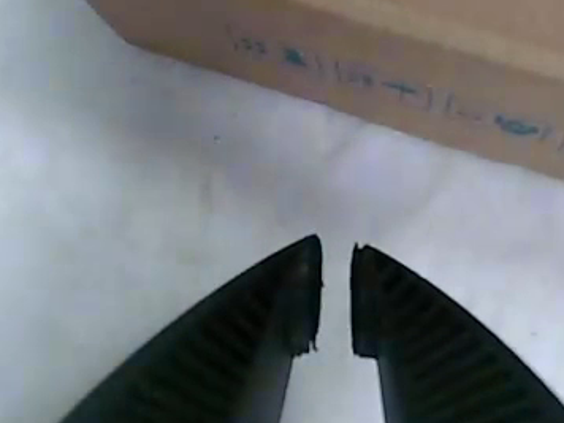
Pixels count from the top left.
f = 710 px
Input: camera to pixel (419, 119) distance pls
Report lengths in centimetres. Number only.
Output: 15.1
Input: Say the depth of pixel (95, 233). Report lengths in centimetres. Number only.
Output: 17.3
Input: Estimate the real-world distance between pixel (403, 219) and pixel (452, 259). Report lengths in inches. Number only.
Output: 0.6
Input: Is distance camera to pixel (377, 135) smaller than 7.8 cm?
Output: no
